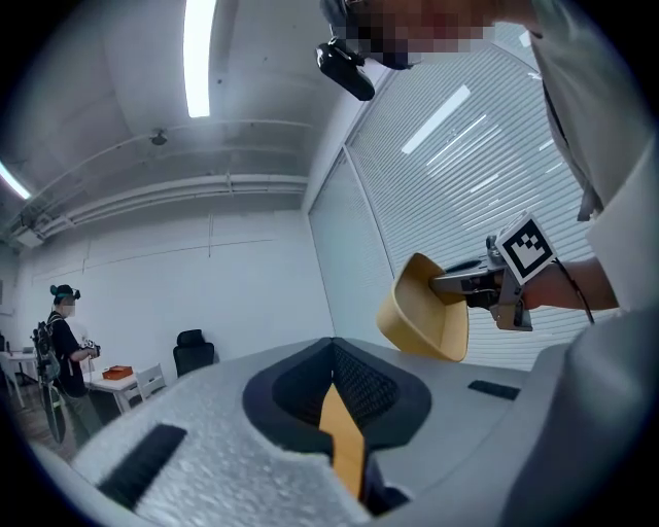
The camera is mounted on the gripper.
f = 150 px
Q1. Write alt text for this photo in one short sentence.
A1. A fisheye view of a white room where one person holds a yellow container with a gripper and another stands in the background.

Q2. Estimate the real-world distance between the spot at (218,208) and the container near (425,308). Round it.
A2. Roughly 2.6 m in a straight line.

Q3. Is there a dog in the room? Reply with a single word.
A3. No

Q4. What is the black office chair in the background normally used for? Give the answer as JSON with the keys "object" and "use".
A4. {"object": "black office chair", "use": "sitting on"}

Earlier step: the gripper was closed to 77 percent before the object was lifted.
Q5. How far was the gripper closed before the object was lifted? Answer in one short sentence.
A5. The gripper was closed to 77 percent.

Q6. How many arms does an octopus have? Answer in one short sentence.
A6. An octopus has eight arms.

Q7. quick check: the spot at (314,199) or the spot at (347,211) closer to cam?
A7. Should be the spot at (347,211).

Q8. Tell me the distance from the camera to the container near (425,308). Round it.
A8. 0.2 m or so.

